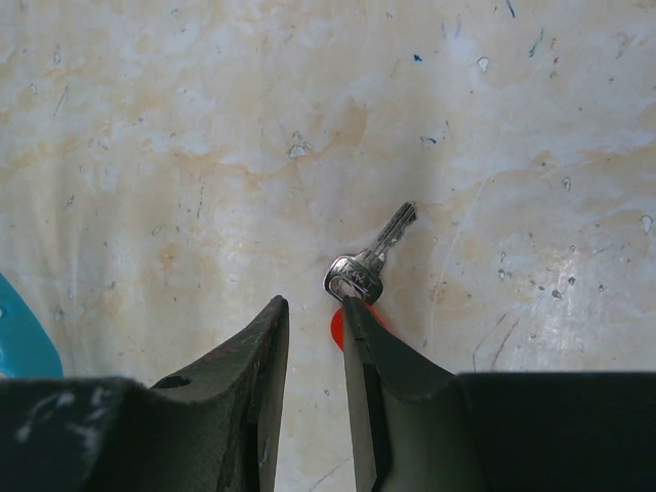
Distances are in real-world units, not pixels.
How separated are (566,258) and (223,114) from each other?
0.528 feet

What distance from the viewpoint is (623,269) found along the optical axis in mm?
146

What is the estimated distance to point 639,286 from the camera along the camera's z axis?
0.475ft

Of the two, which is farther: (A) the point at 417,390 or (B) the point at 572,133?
(B) the point at 572,133

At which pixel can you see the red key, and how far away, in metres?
[355, 274], 0.176 metres

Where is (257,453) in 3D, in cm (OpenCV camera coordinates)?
(-1.3, 3.9, 7.6)

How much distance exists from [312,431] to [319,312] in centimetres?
5.7

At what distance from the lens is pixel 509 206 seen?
15.6cm

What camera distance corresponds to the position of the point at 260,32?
0.602ft

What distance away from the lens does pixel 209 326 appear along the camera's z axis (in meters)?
0.200

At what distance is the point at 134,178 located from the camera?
0.686ft

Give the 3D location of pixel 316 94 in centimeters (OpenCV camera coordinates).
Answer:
(-0.5, -6.8, 17.7)

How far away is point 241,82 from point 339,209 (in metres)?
0.077

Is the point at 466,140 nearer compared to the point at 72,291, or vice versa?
the point at 466,140

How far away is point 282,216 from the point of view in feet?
0.607

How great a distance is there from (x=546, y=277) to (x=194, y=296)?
0.159 m

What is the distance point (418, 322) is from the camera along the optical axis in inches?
6.66

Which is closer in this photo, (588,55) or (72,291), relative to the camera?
(588,55)
